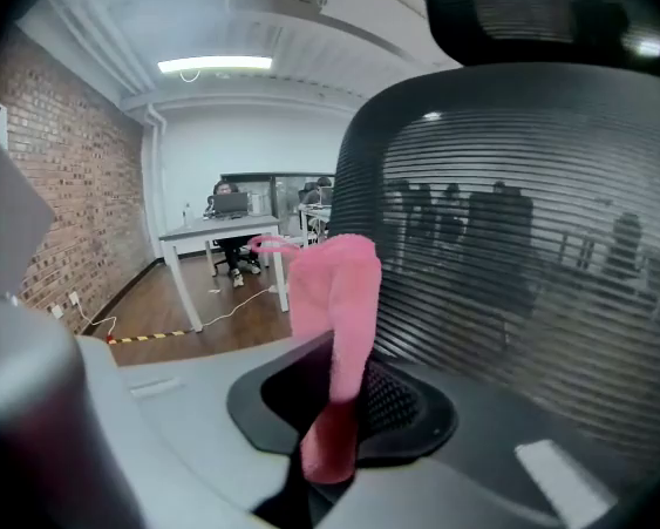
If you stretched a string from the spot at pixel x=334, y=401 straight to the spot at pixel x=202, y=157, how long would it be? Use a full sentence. In the real scene, the spot at pixel x=334, y=401 and the spot at pixel x=202, y=157 are separated by 3.394 m, point to point.
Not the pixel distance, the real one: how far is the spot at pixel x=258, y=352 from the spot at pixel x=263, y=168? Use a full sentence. The direct distance between the spot at pixel x=258, y=352 and the spot at pixel x=263, y=168 works out to 3.235 m.
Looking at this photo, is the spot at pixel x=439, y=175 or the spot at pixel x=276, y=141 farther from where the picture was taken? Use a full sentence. Of the spot at pixel x=439, y=175 and the spot at pixel x=276, y=141, the one with the larger depth is the spot at pixel x=276, y=141.
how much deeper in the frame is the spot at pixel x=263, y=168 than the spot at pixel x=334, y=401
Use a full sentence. From the camera, the spot at pixel x=263, y=168 is more distant than the spot at pixel x=334, y=401 by 2.544 m.
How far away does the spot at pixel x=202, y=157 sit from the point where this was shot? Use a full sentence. The camera is separated from the spot at pixel x=202, y=157 by 2.193 m.
